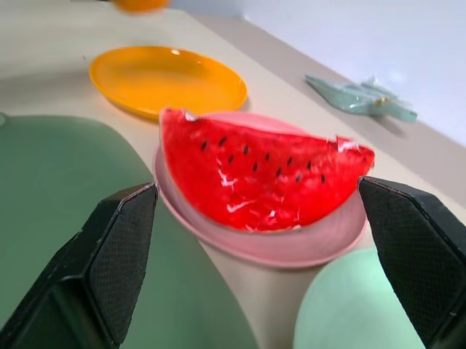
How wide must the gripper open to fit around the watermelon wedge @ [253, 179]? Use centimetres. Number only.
7.8

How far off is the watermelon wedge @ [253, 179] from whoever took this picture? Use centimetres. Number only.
21.9

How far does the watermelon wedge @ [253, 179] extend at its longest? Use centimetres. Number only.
14.7

